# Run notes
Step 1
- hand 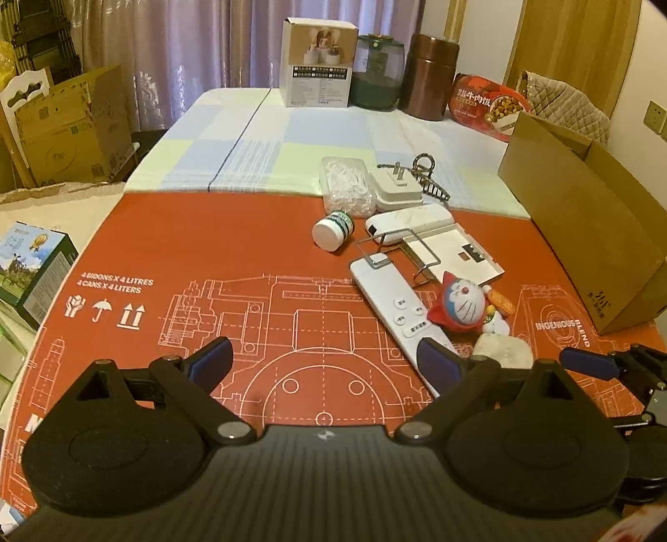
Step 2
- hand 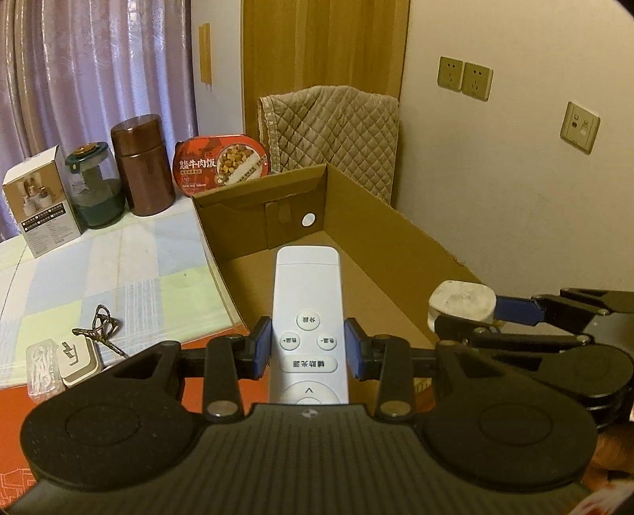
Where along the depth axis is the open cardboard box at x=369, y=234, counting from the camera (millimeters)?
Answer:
About 403 mm.
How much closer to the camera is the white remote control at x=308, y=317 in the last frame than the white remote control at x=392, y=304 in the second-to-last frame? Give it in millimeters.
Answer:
101 mm.
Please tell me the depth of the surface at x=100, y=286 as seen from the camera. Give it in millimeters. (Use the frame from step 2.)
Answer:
About 394 mm.
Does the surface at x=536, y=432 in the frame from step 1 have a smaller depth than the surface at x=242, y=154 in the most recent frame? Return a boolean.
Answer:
True
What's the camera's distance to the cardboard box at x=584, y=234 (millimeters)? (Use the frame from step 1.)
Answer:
About 283 mm.
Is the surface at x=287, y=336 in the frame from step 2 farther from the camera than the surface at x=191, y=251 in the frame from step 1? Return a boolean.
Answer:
False
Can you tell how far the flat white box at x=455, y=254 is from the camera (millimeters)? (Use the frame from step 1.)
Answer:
About 320 mm.
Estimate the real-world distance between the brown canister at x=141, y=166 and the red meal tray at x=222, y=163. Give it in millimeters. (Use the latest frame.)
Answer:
About 166 mm.
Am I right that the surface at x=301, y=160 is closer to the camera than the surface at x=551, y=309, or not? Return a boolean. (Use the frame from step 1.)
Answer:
False
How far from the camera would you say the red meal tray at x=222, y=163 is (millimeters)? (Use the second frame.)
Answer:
About 562 mm.
